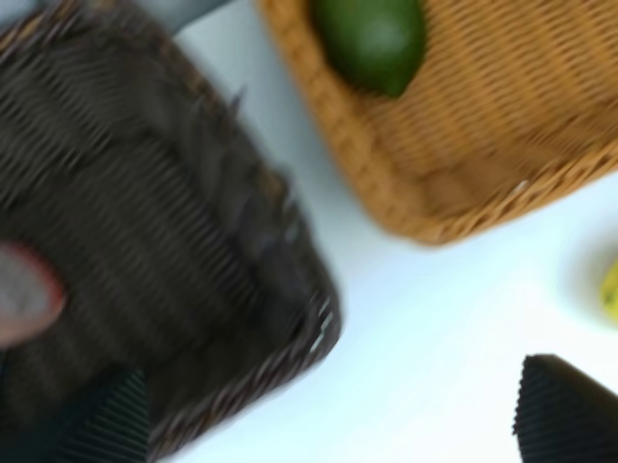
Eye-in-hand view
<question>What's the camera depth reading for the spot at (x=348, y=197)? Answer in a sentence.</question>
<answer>It's roughly 34.5 centimetres from the lens.</answer>
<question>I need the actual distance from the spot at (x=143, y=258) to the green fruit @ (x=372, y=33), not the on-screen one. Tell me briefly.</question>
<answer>approx 17.9 centimetres</answer>
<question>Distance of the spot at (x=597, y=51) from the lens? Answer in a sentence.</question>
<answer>It's roughly 34.9 centimetres from the lens.</answer>
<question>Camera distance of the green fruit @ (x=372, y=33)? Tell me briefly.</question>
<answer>Estimated at 31.2 centimetres.</answer>
